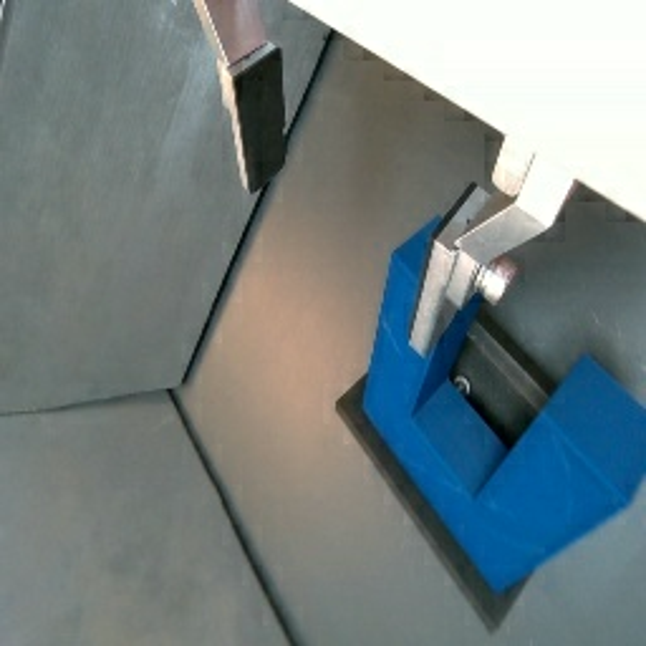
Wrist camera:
Of the spot at (425,556) and the spot at (167,357), the one nearer the lens is the spot at (425,556).
Of the spot at (450,306) and the spot at (54,243), the one nearer the lens is the spot at (450,306).
Of the spot at (586,311) and the spot at (253,349), the one nearer the lens is the spot at (586,311).
The spot at (94,87) appears at a camera distance of thirty centimetres.
